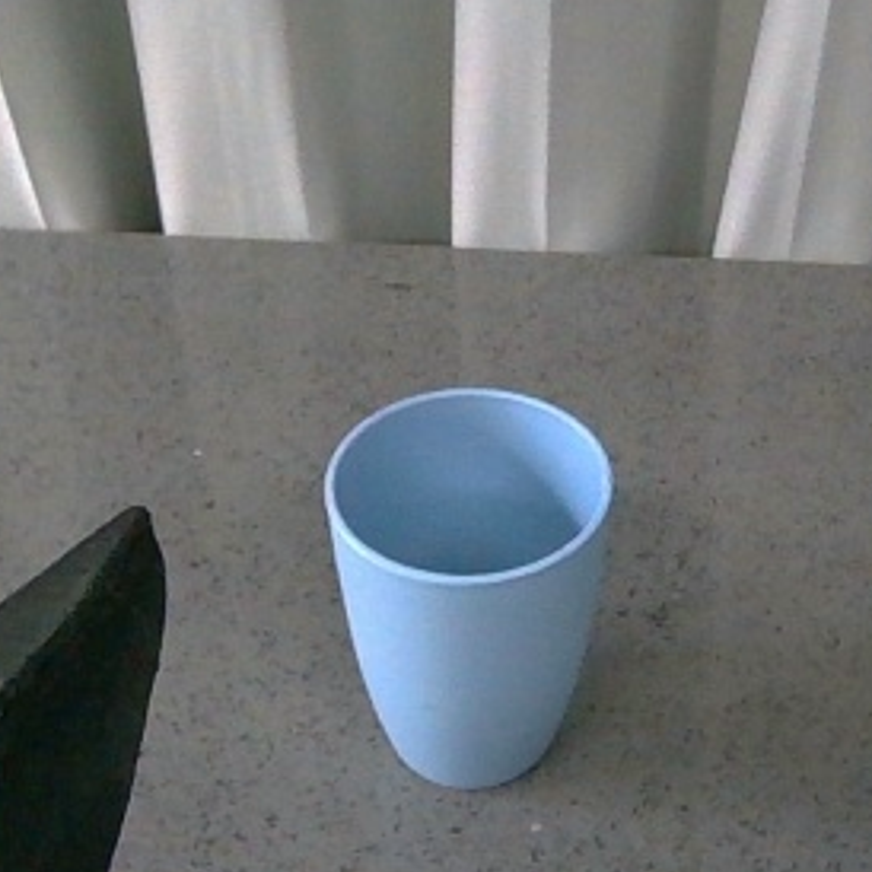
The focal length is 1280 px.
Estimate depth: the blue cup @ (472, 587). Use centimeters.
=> That's 31.0 centimeters.
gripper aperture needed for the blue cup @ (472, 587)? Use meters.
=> Close to 0.072 meters.
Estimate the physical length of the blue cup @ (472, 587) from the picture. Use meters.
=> It comes to about 0.116 meters.
